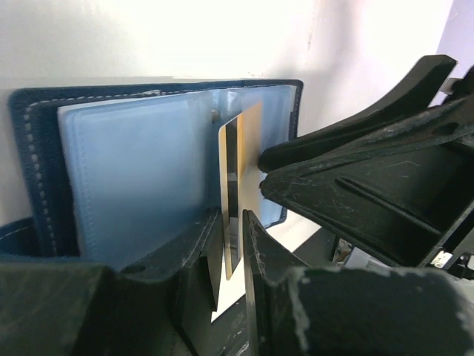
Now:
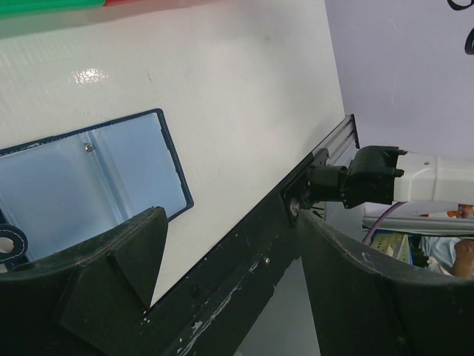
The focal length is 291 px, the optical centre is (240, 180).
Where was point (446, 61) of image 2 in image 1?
out of view
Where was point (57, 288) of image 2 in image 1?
on the gripper
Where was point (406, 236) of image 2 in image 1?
hidden
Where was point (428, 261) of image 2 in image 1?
hidden
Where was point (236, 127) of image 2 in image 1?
hidden
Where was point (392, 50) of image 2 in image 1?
out of view
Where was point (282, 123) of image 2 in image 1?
hidden
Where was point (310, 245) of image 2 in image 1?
on the gripper
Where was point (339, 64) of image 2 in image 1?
hidden
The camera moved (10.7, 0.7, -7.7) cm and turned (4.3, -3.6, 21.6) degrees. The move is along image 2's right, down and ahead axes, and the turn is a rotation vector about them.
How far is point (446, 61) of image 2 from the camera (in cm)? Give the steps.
In image 1: out of view, so can't triangulate
Estimated depth ~ 57.4 cm
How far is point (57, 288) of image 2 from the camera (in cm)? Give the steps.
In image 1: it moves with the camera, so can't triangulate
Estimated depth ~ 6.2 cm
